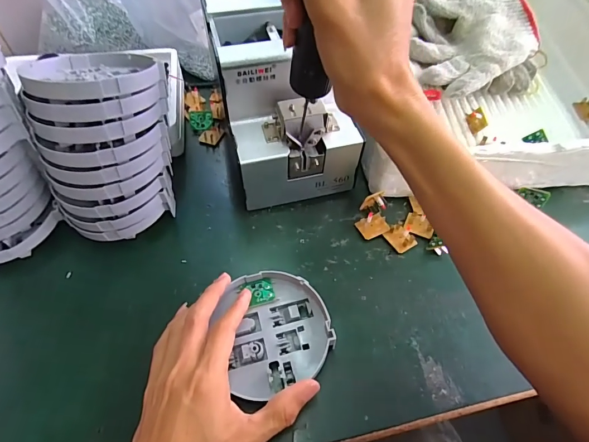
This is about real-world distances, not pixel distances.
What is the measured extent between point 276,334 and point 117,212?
0.597 ft

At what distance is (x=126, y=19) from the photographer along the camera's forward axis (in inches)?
17.83

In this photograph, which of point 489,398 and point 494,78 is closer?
point 489,398

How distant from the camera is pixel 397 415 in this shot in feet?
0.96

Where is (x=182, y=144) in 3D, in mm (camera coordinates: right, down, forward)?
(-135, -92, 436)

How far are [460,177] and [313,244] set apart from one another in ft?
0.61

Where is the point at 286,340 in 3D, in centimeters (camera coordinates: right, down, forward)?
(-0.7, 10.0, 30.4)

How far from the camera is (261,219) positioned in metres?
0.39

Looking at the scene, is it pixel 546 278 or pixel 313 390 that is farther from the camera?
pixel 313 390

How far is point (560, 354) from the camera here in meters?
0.20

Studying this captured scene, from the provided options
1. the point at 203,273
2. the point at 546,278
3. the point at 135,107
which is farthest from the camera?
the point at 203,273

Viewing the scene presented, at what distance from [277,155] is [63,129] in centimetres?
17.7

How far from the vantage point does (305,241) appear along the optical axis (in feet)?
1.23

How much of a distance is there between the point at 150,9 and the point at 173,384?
1.456ft

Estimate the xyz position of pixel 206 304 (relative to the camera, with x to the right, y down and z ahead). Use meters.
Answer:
(-0.071, 0.068, 0.295)

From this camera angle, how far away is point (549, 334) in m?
0.20

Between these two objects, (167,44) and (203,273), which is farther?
(167,44)

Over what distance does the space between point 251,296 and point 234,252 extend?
60mm

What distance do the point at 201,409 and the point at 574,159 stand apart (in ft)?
1.36

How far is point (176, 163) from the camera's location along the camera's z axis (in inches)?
17.07

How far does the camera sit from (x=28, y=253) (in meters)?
0.35

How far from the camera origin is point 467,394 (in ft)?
0.96

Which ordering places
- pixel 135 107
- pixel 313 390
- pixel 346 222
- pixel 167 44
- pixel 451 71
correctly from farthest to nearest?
pixel 167 44 → pixel 451 71 → pixel 346 222 → pixel 135 107 → pixel 313 390
